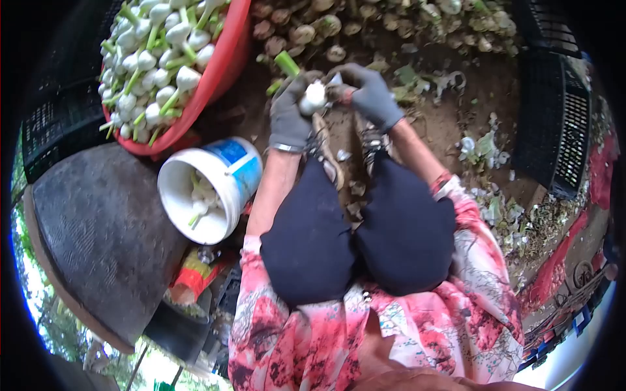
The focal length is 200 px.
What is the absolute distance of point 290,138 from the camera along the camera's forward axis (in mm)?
294

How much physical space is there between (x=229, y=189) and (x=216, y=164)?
0.229 ft

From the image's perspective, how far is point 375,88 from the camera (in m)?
0.250

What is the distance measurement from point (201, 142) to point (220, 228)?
11.65 inches

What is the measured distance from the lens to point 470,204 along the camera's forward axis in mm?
256

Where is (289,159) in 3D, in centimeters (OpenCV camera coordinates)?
(-4.5, -7.2, 32.2)

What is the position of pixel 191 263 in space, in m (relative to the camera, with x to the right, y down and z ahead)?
(-0.459, 0.218, 0.609)

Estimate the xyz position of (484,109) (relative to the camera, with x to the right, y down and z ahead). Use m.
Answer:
(0.509, -0.287, 0.396)

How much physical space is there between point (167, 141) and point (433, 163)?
0.538 m

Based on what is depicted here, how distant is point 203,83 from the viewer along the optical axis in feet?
0.923

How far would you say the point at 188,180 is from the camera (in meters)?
0.539

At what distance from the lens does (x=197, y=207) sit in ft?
1.810

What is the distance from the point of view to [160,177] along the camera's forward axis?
0.429 m

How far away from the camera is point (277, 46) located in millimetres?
368

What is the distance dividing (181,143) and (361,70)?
599mm

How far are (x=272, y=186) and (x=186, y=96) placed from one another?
285 millimetres

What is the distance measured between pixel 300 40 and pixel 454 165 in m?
0.568

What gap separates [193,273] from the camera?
1.903 feet
